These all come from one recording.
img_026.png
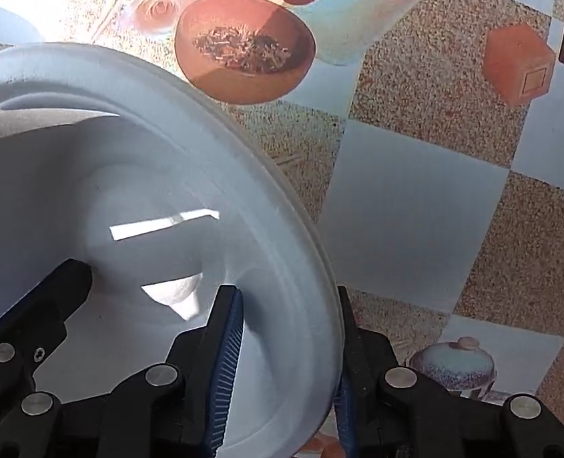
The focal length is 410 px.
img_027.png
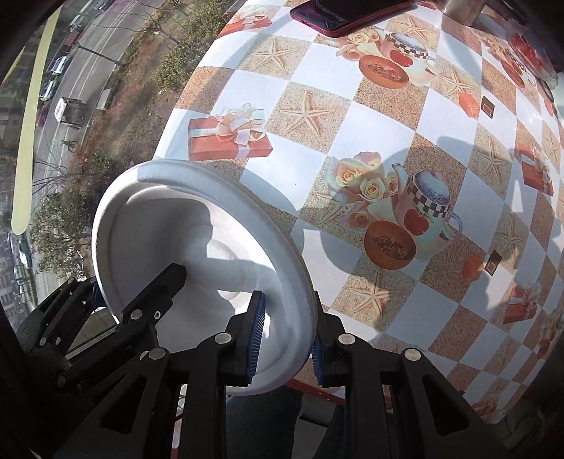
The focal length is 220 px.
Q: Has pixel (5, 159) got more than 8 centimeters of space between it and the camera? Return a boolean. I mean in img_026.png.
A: true
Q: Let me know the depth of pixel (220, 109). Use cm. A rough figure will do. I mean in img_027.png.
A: Depth: 17 centimeters.
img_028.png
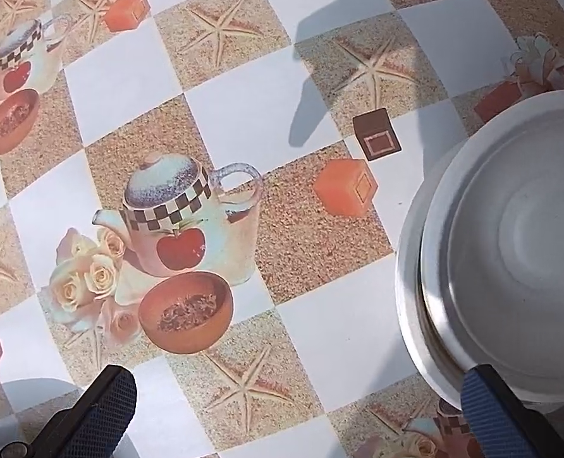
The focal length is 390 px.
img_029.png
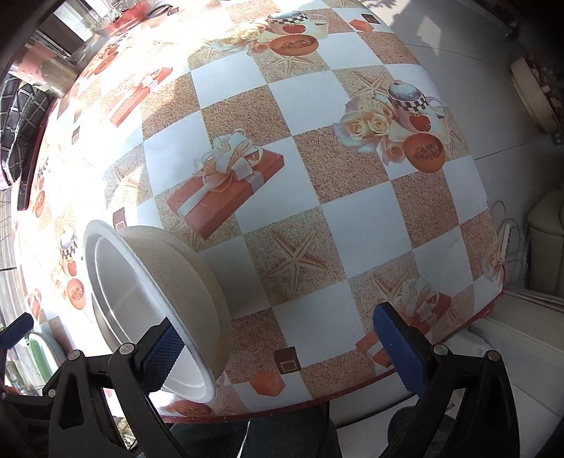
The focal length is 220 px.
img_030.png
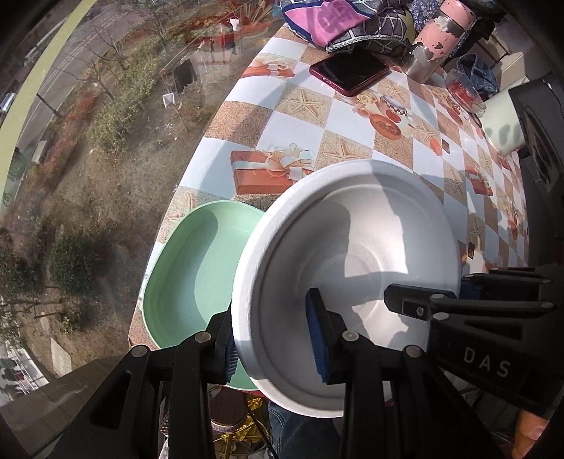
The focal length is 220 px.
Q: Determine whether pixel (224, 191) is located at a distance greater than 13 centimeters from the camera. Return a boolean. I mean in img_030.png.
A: true
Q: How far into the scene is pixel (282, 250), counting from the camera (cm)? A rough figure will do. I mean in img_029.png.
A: It's roughly 16 centimeters from the lens.
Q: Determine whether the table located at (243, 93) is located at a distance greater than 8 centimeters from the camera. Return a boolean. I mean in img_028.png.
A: true
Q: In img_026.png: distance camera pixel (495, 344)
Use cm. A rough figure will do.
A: Estimated at 15 centimeters.
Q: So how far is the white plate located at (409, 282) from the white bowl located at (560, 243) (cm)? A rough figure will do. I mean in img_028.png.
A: approx 8 centimeters
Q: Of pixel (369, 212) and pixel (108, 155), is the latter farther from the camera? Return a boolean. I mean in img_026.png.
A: false
